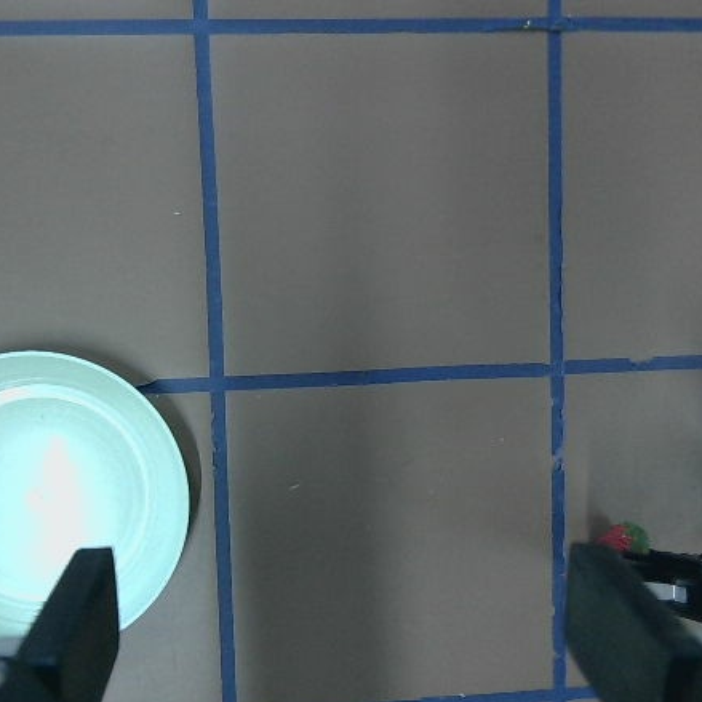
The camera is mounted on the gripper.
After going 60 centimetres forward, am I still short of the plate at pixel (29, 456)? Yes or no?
no

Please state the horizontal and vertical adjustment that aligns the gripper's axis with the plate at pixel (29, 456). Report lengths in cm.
The alignment correction needed for the plate at pixel (29, 456) in the gripper's frame is 18.9 centimetres left and 8.0 centimetres down.

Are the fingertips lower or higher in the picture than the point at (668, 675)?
The fingertips are higher in the picture.

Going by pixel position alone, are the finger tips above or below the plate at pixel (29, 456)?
In the picture, the finger tips are below the plate at pixel (29, 456).

